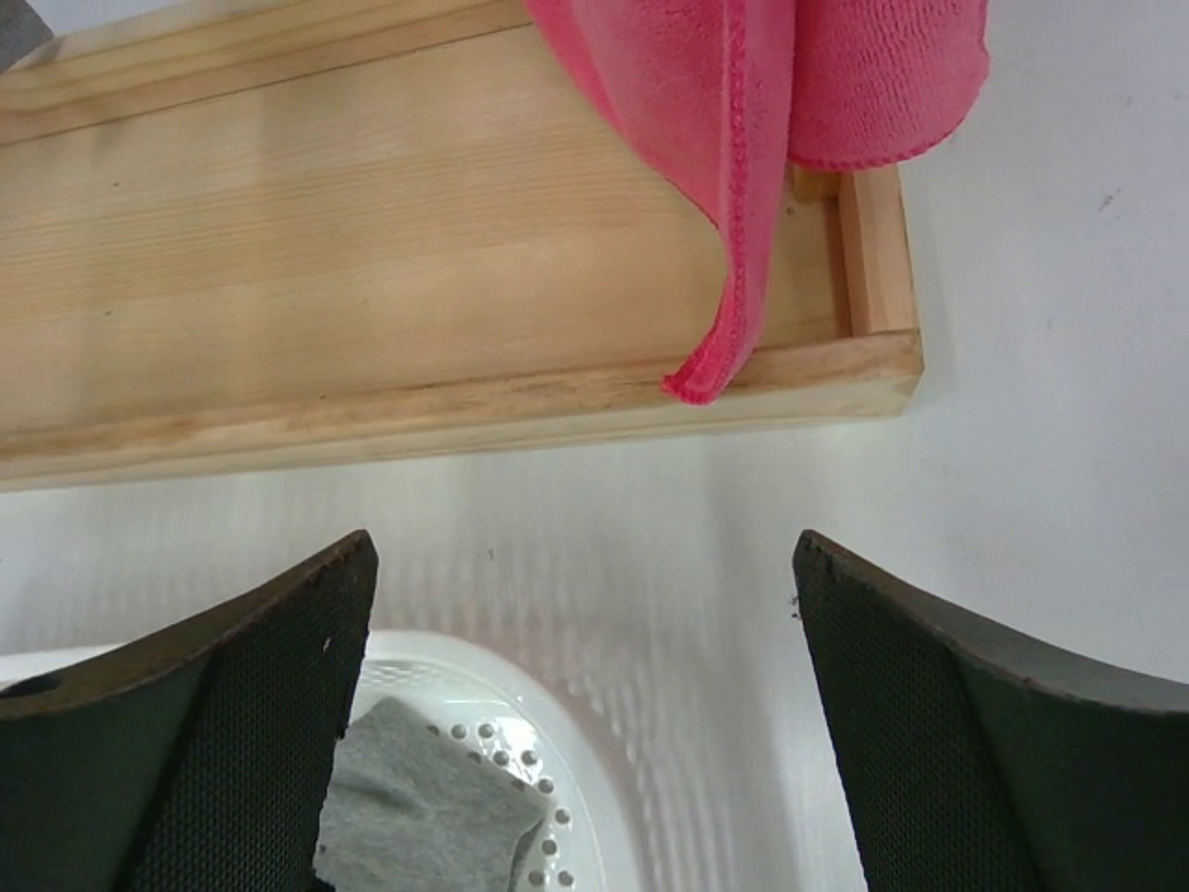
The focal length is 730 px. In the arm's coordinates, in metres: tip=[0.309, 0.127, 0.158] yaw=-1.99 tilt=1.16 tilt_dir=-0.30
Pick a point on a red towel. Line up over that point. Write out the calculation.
Red towel: at (725, 91)
Where the gripper would land: (684, 598)
Error right in the image ≈ 0.037 m
Error up in the image ≈ 0.074 m
Image right, in the arm's axes = (cos(yaw), sin(yaw)) = (cos(-1.99), sin(-1.99)) = (-0.407, -0.913)
Image up, in the arm's axes = (-sin(yaw), cos(yaw)) = (0.913, -0.407)
Move = error right × image right + error up × image up = 0.037 × (-0.407, -0.913) + 0.074 × (0.913, -0.407) = (0.053, -0.064) m
New position = tip + move = (0.309, 0.127) + (0.053, -0.064) = (0.362, 0.063) m
Length of the move = √(0.053² + (-0.064)²) = 0.083 m
Already lined up (within 0.02 m)? 0.083 ≥ 0.02, so no
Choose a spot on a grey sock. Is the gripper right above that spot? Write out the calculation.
Grey sock: at (418, 818)
Where the gripper would land: (684, 598)
Error right in the image ≈ -0.102 m
Error up in the image ≈ -0.081 m
Image right, in the arm's axes = (cos(yaw), sin(yaw)) = (cos(-1.99), sin(-1.99)) = (-0.407, -0.913)
Image up, in the arm's axes = (-sin(yaw), cos(yaw)) = (0.913, -0.407)
Move = error right × image right + error up × image up = -0.102 × (-0.407, -0.913) + (-0.081) × (0.913, -0.407) = (-0.032, 0.126) m
New position = tip + move = (0.309, 0.127) + (-0.032, 0.126) = (0.277, 0.253) m
Length of the move = √((-0.032)² + 0.126²) = 0.130 m
Lined up (within 0.02 m)? 0.130 ≥ 0.02, so no
